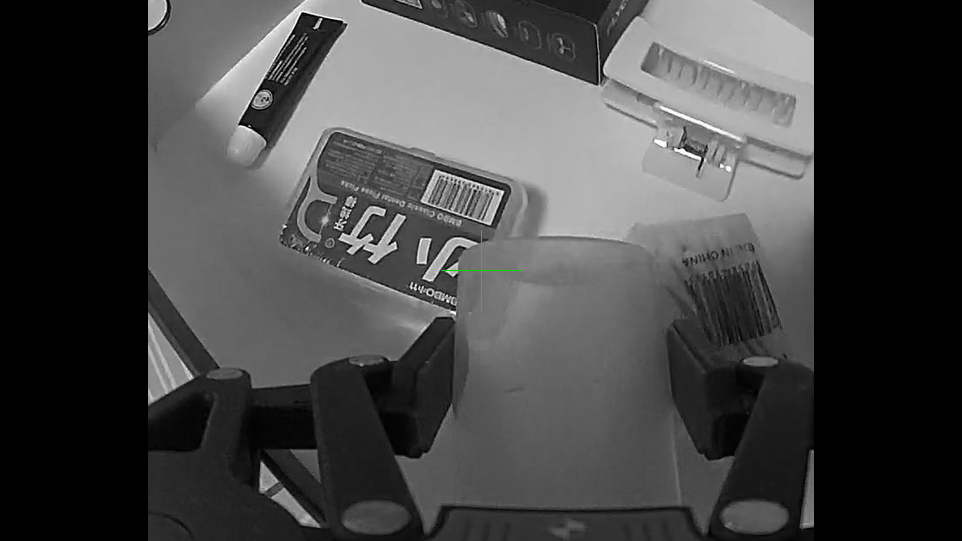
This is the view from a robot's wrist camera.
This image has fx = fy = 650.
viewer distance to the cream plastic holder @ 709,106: 22.0 centimetres
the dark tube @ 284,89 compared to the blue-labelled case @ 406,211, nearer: the blue-labelled case
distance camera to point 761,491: 6.6 centimetres
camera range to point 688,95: 22.3 centimetres
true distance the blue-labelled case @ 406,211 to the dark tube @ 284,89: 9.9 centimetres
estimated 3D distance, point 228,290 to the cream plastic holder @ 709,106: 18.0 centimetres
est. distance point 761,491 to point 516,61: 23.4 centimetres
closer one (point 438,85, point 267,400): point 267,400
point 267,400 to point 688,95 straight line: 18.5 centimetres
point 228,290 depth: 20.3 centimetres
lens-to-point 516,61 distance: 26.9 centimetres
